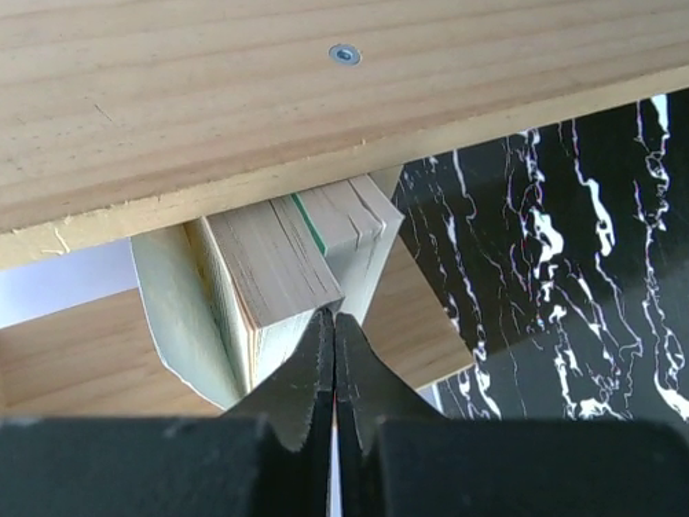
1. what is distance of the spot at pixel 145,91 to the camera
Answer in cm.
14.8
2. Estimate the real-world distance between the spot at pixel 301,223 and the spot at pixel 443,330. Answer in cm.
43.4
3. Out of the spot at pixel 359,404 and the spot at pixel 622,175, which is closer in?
spot at pixel 359,404
